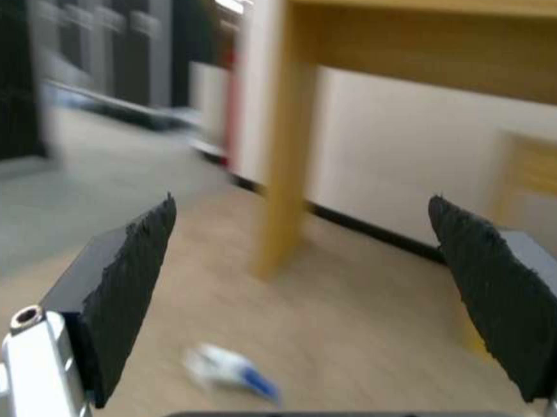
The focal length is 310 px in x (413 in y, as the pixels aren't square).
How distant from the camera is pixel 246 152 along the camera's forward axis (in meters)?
1.741

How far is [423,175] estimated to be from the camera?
4.512ft

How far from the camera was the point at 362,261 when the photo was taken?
4.227 ft

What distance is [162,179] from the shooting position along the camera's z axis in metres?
1.779

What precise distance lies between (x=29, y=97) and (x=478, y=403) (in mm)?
2117

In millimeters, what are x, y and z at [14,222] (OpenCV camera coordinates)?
(-1011, 40, 1173)

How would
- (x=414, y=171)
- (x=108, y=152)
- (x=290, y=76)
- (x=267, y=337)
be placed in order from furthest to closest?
(x=108, y=152) > (x=414, y=171) > (x=290, y=76) > (x=267, y=337)

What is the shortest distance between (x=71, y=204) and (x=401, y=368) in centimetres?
139.9

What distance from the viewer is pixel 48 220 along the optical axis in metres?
1.219

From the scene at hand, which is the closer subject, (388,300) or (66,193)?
(388,300)

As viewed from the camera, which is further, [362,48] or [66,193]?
[66,193]

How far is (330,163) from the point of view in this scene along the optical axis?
155.0 cm

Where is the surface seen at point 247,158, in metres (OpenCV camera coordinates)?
(-0.175, -0.212, 1.745)

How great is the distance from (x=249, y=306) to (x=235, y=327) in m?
0.090

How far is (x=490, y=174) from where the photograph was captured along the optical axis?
126.1 cm

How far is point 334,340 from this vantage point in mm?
887

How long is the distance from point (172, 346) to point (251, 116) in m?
1.109

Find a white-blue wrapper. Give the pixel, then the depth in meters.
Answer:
[230, 370], 0.700 meters
